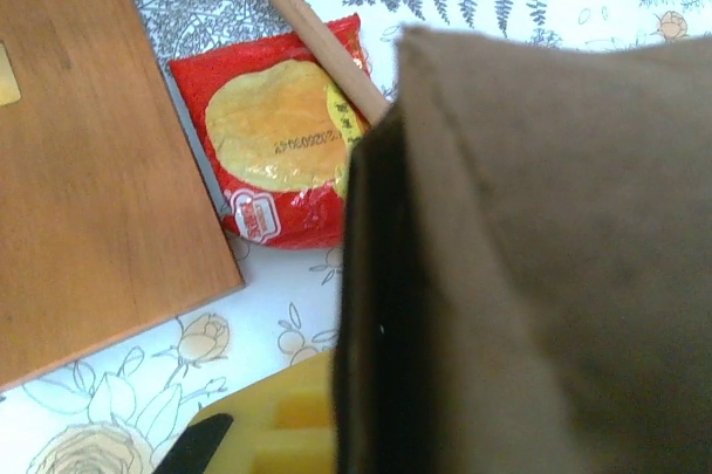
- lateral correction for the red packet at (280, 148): left
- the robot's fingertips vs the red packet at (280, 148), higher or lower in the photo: lower
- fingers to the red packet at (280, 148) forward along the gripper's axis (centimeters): 8.9
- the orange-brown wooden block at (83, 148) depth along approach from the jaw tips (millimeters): 83
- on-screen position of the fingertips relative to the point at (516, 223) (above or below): below
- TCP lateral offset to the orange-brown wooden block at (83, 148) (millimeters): left 108
